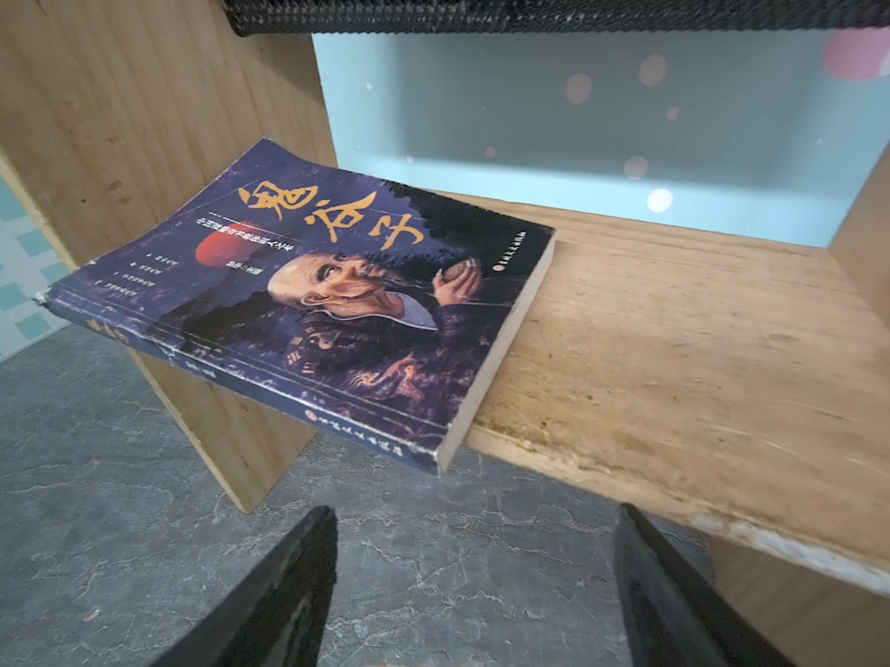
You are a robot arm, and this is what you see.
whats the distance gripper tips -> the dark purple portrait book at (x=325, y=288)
11.8 cm.
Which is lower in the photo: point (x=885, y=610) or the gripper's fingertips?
Point (x=885, y=610).
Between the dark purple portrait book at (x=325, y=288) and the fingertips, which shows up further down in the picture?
The fingertips.
